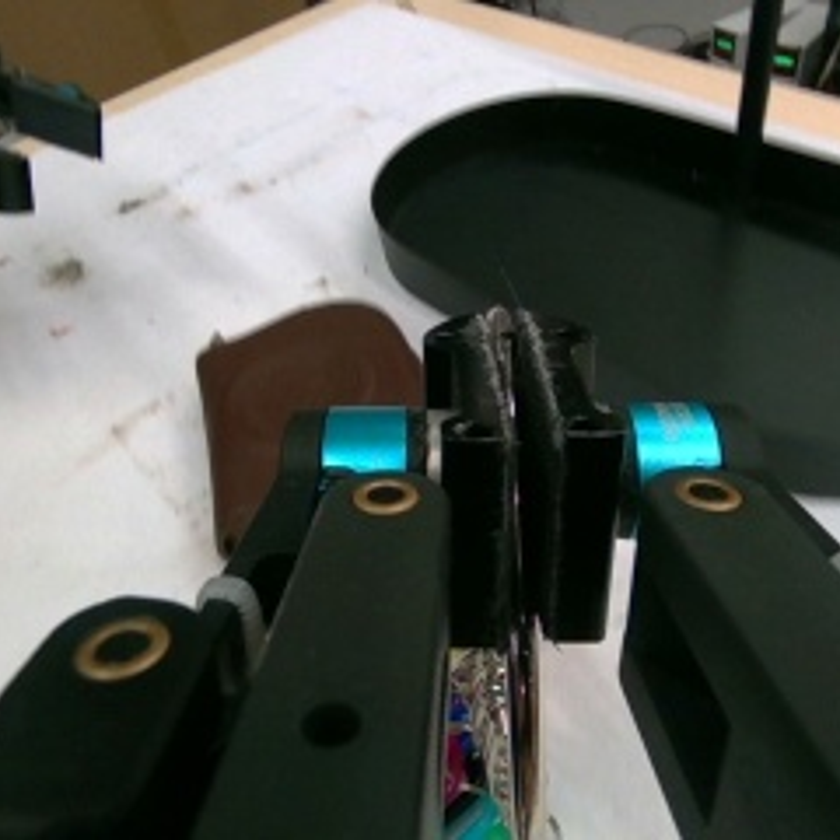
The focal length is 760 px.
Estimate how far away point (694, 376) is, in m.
0.296
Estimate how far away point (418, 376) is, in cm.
28.1
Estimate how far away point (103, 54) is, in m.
1.663
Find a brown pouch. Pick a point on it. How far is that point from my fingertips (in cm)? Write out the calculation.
Where the fingertips would meet: pixel (500, 463), depth ≈ 11.2 cm
Brown pouch: pixel (330, 358), depth ≈ 29.5 cm
Ahead = object depth - fingertip depth = 29.5 - 11.2 = 18.3 cm
Right of the fingertips ≈ -5.1 cm
Down from the fingertips ≈ -3.0 cm
Total distance = sqrt(ahead^2 + right^2 + down^2) = sqrt(18.3^2 + (-5.1)^2 + (-3.0)^2) = 19.2 cm
